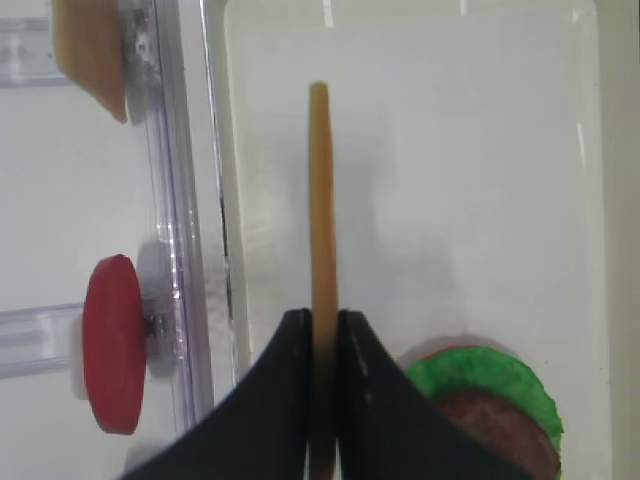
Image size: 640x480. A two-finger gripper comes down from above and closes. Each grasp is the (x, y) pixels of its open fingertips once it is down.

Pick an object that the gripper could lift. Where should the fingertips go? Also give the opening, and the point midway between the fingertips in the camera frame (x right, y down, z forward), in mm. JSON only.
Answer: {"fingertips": [[75, 346], [162, 332]], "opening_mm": 37, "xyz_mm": [-90, 54, 220]}

